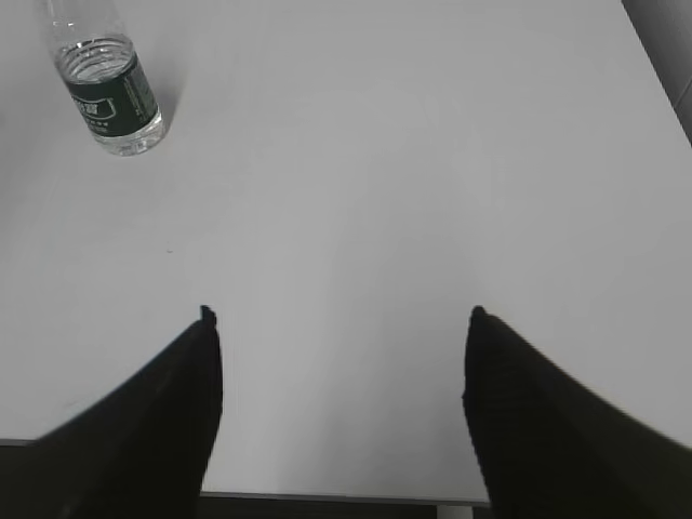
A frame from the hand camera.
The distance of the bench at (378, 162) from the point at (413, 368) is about 0.186 m.
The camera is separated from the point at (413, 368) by 0.344 m.
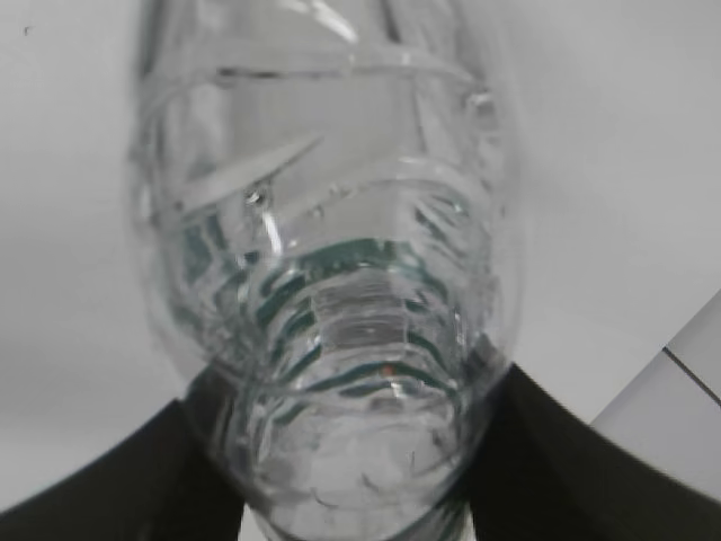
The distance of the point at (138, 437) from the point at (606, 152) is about 0.284 m.
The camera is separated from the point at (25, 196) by 0.219 m.
